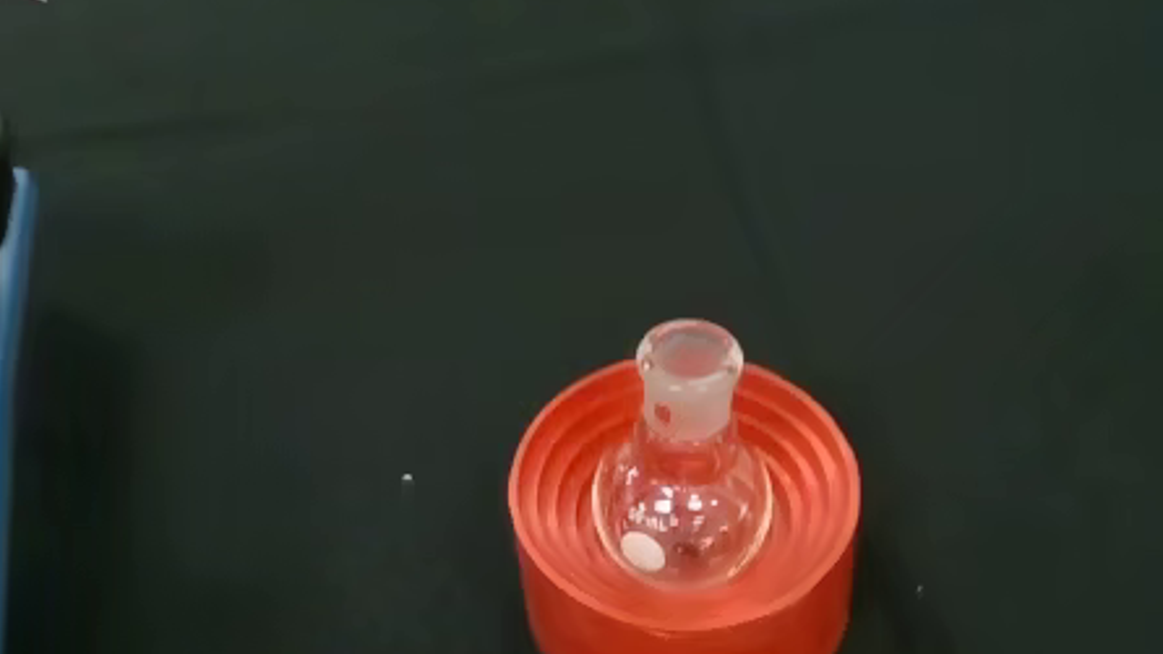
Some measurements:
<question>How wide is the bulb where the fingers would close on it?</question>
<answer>Roughly 4.1 cm.</answer>
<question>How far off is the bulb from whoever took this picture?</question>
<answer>Roughly 42.1 cm.</answer>
